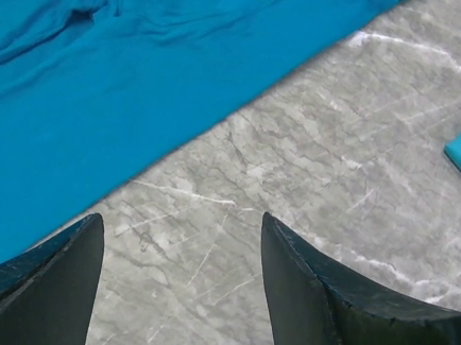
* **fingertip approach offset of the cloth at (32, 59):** 173 millimeters
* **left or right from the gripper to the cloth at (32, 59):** left
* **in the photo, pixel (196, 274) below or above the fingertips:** below
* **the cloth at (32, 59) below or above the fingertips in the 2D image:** above
